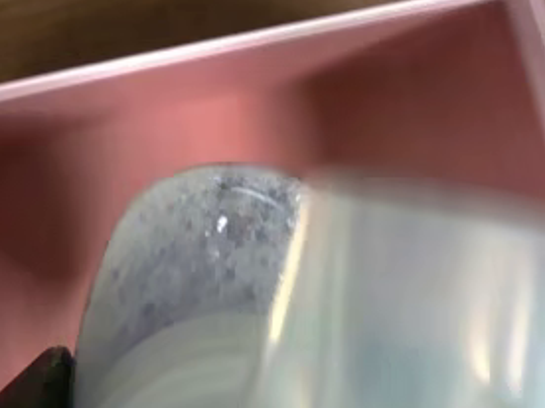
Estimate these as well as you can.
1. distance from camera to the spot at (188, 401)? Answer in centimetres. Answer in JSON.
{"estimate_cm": 8.4}
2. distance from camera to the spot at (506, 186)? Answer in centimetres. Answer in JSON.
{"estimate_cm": 23.0}
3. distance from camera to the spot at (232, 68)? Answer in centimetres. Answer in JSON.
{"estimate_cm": 20.6}
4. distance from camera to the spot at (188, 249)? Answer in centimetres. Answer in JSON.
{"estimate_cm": 9.6}
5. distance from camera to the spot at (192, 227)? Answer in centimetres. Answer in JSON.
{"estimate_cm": 9.7}
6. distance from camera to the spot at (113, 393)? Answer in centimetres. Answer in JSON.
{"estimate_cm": 8.8}
